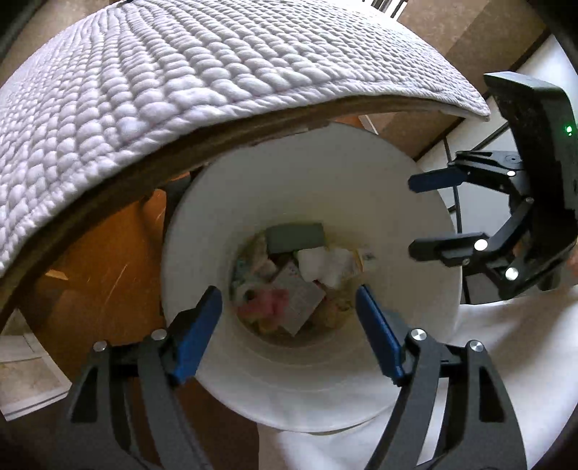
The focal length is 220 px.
Prompt: Point to the pink trash, then give the depth in centimetres. If it isn't there, say none.
Response: (266, 304), 23.6cm

Prompt: Need depth of the spot at (264, 262) from the camera. [centimetres] Digits only.
Response: 25.1

Prompt: How far off is the spot at (383, 274) from whoever took this picture? [centimetres] Digits only.
Response: 25.4

